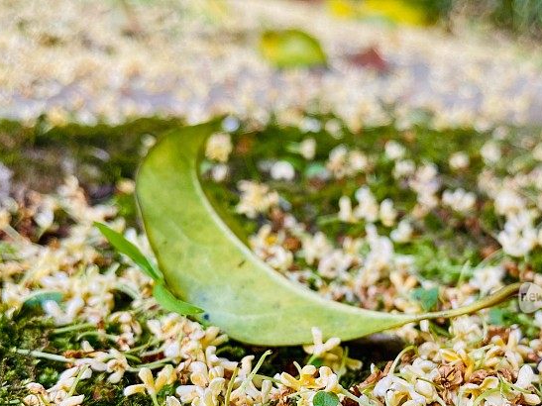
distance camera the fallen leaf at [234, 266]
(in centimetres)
About 16.1 centimetres

